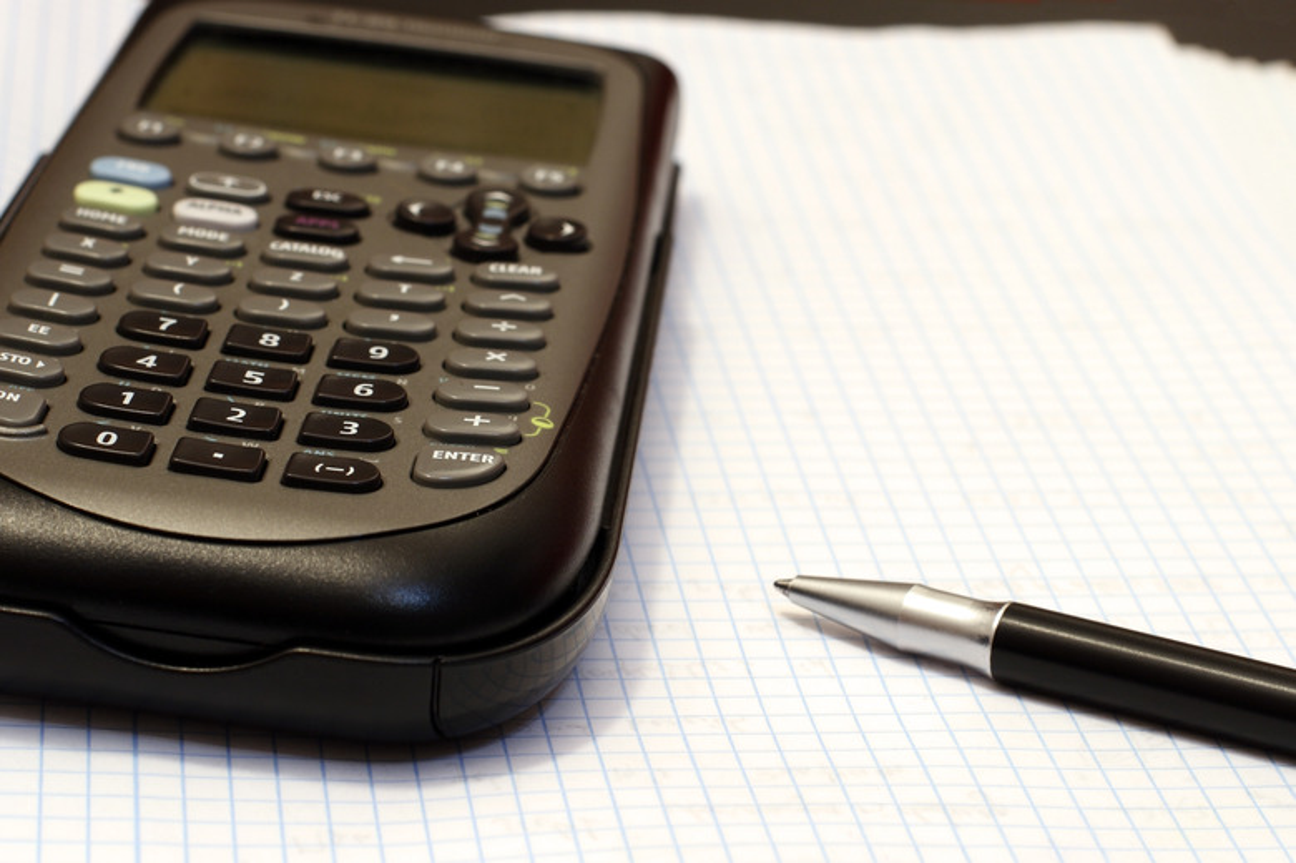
(1) How far from the camera would you say the silver pen barrel at pixel (904, 616) is?
Solution: 30.3 centimeters
(2) Does the calculator screen lie farther from the camera than the number key at pixel (236, 419)?
Solution: yes
(3) Between the function key at pixel (331, 474) and the green button at pixel (117, 197), which is further from where the shot was taken?
Solution: the green button
(4) Is the arrow key at pixel (411, 268) in front of the point at (1009, 62), as seen from the camera?
Solution: yes
(5) Please determine how far apart the number key at pixel (236, 419) and the function key at pixel (331, 474) are.
Solution: 1.6 centimeters
(6) does the camera sit more than 73 centimeters from the point at (1007, 137)
Solution: no
